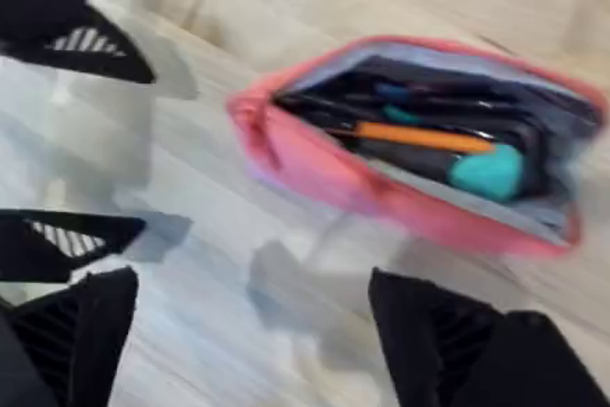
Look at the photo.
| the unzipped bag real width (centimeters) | 10.6 |
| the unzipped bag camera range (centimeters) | 30.2 |
